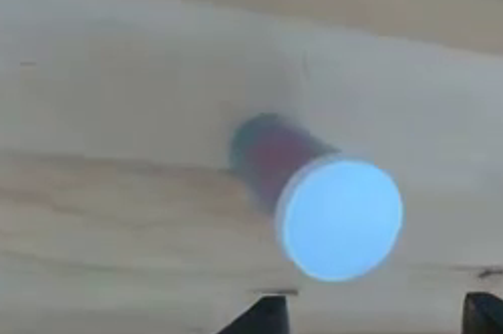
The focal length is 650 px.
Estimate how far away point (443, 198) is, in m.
0.214
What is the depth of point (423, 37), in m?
0.194
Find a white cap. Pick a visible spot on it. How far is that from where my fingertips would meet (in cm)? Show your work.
Where the fingertips would meet: pixel (376, 325), depth ≈ 11.0 cm
White cap: pixel (339, 216), depth ≈ 13.3 cm
Forward = object depth − fingertip depth = 13.3 − 11.0 = 2.3 cm
Right of the fingertips ≈ -0.5 cm
Down from the fingertips ≈ -1.8 cm
Straight-line distance = √(forward² + right² + down²) = √(2.3² + (-0.5)² + (-1.8)²) = 3.0 cm
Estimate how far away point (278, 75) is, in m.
0.183
